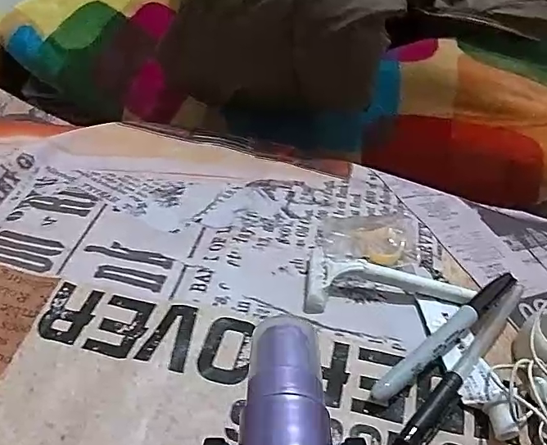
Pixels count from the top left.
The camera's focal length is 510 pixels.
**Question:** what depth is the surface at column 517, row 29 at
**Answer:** Maybe 18.3 inches.

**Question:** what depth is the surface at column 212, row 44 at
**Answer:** Maybe 15.8 inches.

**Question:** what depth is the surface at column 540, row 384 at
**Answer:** Maybe 9.3 inches.

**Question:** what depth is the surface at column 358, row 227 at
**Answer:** Maybe 12.7 inches.

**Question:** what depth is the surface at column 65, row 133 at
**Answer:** Maybe 15.8 inches.

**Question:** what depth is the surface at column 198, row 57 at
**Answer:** Maybe 16.4 inches.

